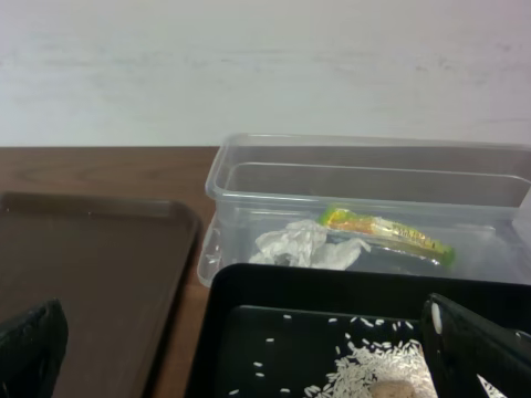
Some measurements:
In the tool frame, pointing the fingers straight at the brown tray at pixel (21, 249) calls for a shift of 9 in to the left and 5 in down.
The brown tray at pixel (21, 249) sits 14 in from the gripper's fingertips.
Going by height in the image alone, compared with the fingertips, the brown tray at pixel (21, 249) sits higher.
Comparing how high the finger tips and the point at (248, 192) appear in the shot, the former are lower.
